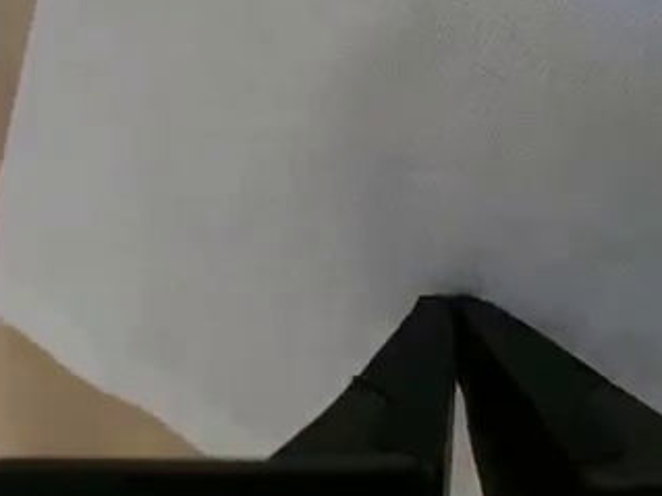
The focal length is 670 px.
**Question:** In the actual world, the spot at pixel x=625, y=146 is how far from the spot at pixel x=567, y=335? Roughly is fine.
**Answer:** Around 3 cm, point to point.

**Question:** need distance the spot at pixel x=540, y=127 to the spot at pixel x=455, y=25
Roughly is fine.
**Answer:** Estimated: 2 cm.

**Question:** From where the camera sits, does the spot at pixel x=90, y=119 lie nearer than the spot at pixel x=393, y=470? Reply YES or NO.
**Answer:** NO.

**Question:** Kindly provide the distance between the spot at pixel x=90, y=119 and the spot at pixel x=411, y=133. Roughly is fine.
**Answer:** Best guess: 6 cm.

**Question:** What's the distance from my viewpoint to the spot at pixel x=567, y=335? Roughly is fine.
**Answer:** Depth: 10 cm.

**Question:** Estimate how far from the lens the spot at pixel x=540, y=127 is. Roughly is fine.
**Answer:** Approximately 9 cm.

**Question:** Does the spot at pixel x=625, y=146 sit beyond the 20 cm mark from the camera? Reply YES or NO.
**Answer:** NO.

